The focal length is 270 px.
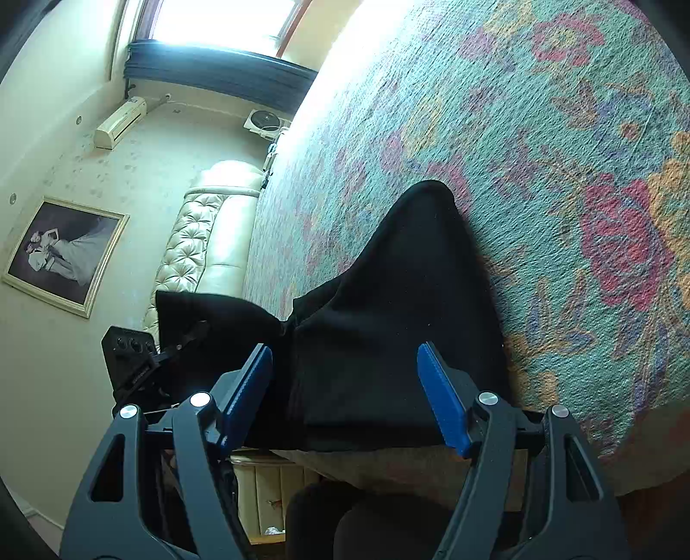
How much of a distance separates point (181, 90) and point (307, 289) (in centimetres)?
350.8

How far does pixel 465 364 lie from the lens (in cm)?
12.8

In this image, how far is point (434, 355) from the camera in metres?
0.10

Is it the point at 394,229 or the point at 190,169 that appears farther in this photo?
the point at 190,169

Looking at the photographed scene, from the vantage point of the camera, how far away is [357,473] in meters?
0.24

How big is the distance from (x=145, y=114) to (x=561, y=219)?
12.591ft

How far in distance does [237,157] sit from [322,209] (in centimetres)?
234.8

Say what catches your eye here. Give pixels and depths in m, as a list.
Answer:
- bedspread (561, 151): 0.112 m
- pants (401, 328): 0.180 m
- cream tufted headboard (203, 241): 1.523 m

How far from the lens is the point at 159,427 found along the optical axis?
0.200 feet

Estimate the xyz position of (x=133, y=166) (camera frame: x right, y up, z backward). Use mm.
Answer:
(-2057, 1094, -1777)

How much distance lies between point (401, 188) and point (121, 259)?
6.842 feet

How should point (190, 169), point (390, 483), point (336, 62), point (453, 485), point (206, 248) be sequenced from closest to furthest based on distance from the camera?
point (453, 485), point (390, 483), point (336, 62), point (206, 248), point (190, 169)

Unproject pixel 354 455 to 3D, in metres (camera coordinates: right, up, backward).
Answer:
(0.008, -0.188, -0.244)

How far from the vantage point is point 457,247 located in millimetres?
151

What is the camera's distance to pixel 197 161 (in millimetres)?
2095

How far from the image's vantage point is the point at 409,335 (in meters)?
0.17

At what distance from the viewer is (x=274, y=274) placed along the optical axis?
0.80 meters

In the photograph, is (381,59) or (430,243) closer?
(430,243)
